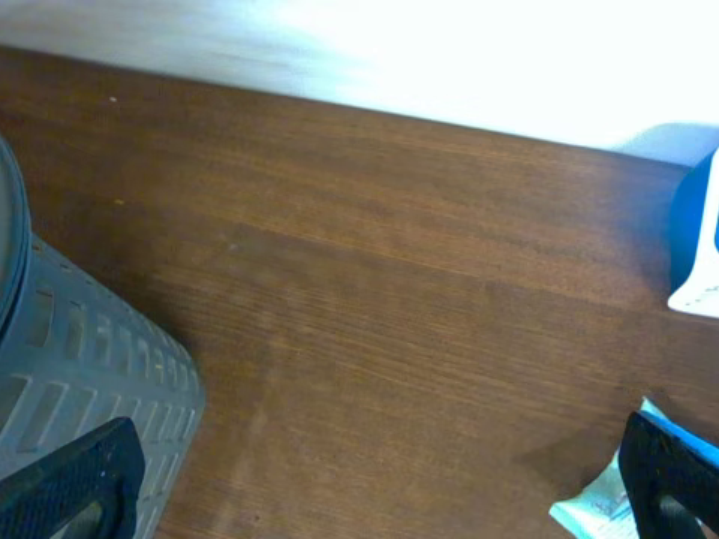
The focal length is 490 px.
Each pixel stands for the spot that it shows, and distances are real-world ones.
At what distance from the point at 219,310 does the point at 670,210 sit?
1.356 feet

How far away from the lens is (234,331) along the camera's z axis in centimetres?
42.8

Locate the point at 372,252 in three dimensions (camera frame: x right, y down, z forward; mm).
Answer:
(12, -15, 440)

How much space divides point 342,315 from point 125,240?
224mm

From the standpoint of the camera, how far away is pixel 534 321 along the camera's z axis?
0.40m

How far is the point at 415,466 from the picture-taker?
1.226 ft

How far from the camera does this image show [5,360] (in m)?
0.17

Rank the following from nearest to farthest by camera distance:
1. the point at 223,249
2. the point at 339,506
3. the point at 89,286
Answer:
the point at 89,286 < the point at 339,506 < the point at 223,249

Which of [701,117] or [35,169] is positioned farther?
[35,169]

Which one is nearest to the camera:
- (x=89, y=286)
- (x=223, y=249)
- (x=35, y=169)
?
(x=89, y=286)

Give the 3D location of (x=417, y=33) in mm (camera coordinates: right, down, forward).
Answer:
(47, -191, 392)

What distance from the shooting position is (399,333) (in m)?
0.41

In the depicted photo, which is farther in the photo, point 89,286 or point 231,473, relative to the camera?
point 231,473

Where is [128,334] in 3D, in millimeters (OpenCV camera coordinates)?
(-124, 35, 268)

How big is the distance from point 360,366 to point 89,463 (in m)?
0.33

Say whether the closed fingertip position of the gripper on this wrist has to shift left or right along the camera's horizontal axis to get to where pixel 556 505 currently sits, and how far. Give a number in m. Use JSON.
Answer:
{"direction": "right", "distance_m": 0.135}

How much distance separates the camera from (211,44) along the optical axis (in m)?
0.48

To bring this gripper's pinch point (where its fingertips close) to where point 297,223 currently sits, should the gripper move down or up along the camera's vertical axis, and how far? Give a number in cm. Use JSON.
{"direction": "up", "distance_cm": 7.6}

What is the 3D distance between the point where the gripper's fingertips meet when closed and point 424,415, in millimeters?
306

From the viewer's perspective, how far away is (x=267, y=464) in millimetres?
387

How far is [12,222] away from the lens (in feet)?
0.54

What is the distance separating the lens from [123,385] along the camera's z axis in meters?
0.26

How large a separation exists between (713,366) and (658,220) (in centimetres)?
13.1

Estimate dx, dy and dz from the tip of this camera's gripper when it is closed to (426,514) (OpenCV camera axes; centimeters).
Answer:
(4.6, 15.0, 26.6)

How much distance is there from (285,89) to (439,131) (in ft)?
0.55

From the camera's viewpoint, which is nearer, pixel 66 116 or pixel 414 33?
pixel 414 33

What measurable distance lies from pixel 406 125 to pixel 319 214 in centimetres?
12.7
